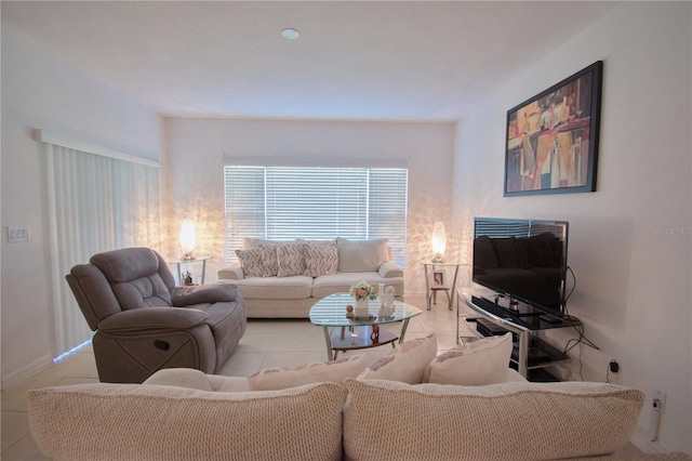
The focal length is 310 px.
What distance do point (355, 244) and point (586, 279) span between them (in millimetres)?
2666

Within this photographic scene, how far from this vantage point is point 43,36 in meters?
2.34

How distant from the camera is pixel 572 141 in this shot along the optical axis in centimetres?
225

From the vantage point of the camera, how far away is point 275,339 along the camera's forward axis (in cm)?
313

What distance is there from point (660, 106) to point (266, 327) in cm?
357

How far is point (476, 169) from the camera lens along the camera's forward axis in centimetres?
387

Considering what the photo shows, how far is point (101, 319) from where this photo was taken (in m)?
2.09

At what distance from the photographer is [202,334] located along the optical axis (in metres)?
2.14

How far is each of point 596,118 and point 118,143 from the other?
4.38 m

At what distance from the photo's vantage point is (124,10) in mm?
2025

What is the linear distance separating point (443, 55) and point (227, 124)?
3124 millimetres

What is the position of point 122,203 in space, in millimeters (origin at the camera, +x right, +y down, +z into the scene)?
(-2495, -296, 3492)

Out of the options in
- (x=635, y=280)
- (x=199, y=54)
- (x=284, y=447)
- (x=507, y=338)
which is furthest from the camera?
(x=199, y=54)

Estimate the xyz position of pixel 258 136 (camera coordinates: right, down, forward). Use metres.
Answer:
(-1.25, -1.35, 4.50)

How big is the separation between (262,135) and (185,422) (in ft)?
13.9

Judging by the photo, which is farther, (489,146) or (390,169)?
(390,169)

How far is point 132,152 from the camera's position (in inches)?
145

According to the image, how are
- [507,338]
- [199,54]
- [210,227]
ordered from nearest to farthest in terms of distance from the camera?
1. [507,338]
2. [199,54]
3. [210,227]

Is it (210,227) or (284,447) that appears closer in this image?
(284,447)

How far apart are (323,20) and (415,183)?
2.90 m

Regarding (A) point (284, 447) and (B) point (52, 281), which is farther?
(B) point (52, 281)

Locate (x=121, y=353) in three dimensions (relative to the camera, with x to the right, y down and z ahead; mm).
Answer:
(-1515, 828, 2109)

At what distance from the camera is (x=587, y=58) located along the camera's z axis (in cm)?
216
